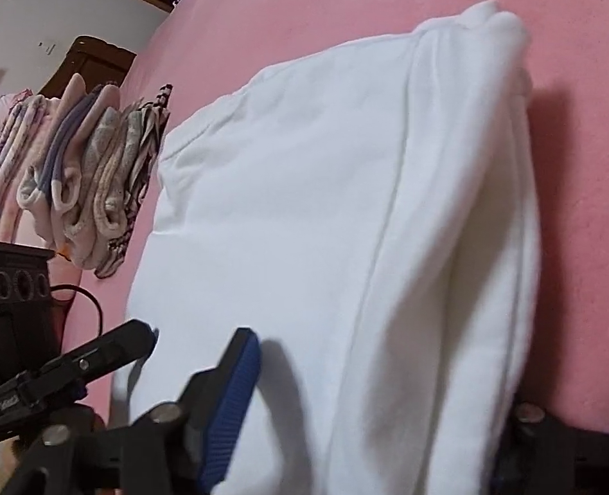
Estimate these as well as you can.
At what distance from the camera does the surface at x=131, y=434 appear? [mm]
Its depth is about 72 mm.

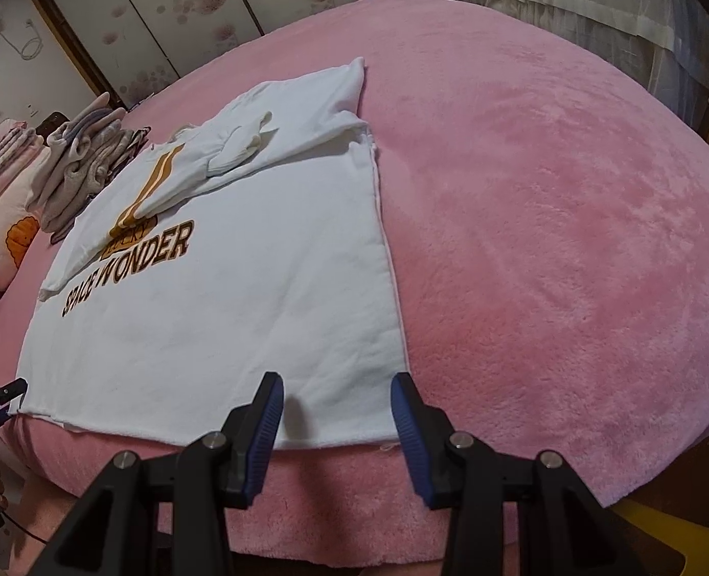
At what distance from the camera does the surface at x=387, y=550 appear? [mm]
Its depth is about 99 mm.

